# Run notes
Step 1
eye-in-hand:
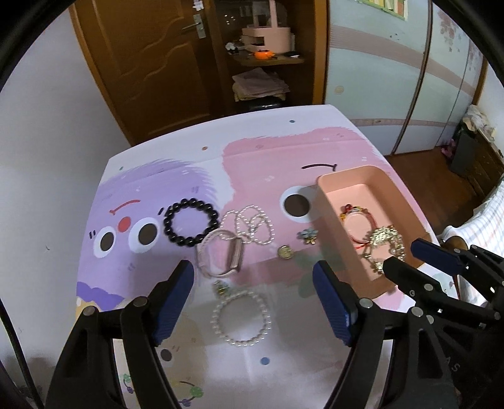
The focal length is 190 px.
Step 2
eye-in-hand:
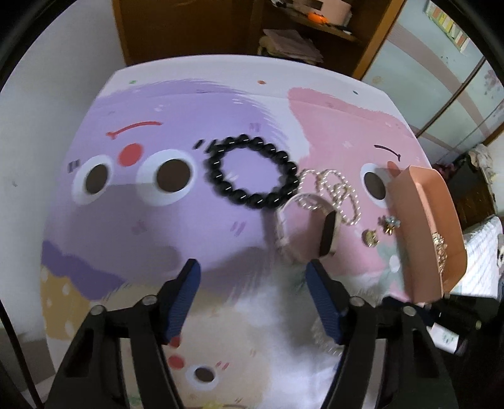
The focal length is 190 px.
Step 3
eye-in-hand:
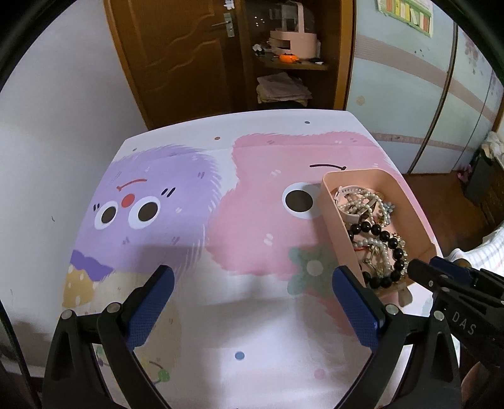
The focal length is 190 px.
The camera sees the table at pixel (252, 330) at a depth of 7.4 in.
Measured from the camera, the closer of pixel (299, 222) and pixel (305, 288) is pixel (305, 288).
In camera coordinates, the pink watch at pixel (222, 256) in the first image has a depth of 10.2 in.
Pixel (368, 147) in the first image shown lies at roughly 13.9 in from the camera.
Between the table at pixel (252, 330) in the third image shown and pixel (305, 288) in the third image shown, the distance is 3.0 in.
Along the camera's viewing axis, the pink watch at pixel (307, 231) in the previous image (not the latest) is 7.2 in out.
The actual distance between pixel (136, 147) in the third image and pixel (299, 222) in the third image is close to 17.4 in.
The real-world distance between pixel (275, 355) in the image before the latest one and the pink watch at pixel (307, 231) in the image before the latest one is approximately 4.8 in.
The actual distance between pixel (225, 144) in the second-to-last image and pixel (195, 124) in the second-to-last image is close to 2.3 in.
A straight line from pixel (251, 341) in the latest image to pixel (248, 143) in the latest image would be 13.6 in long.
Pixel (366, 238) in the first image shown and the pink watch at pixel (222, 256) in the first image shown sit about 8.2 in from each other.
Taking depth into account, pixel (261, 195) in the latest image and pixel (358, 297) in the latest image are 9.1 in apart.
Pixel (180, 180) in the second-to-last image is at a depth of 7.3 in.
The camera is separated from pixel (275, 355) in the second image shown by 5.4 in.
